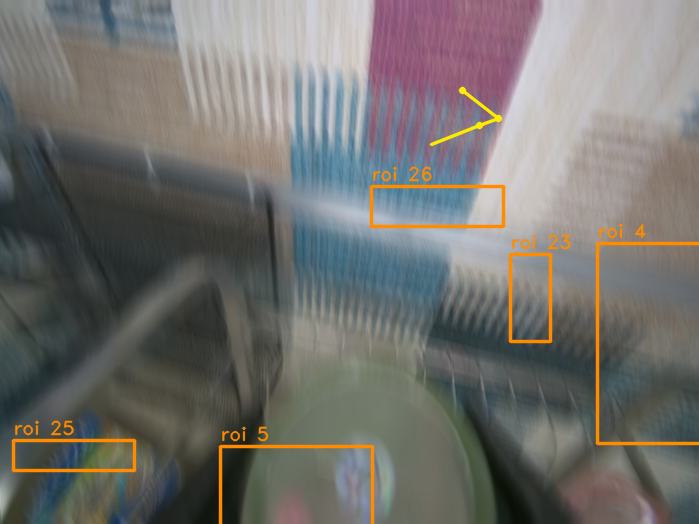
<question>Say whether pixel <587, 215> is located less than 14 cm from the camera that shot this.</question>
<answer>No.</answer>
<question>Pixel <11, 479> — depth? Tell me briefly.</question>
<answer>Looks like 9.9 cm.</answer>
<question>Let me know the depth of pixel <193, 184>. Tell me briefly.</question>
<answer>About 35.7 cm.</answer>
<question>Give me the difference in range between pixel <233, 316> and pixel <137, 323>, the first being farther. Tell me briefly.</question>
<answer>Roughly 9.4 cm farther from the camera.</answer>
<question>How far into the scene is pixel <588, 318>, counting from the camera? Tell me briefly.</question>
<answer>Somewhere near 36.4 cm.</answer>
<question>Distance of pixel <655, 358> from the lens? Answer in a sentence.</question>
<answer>Pixel <655, 358> sits about 36.8 cm away.</answer>
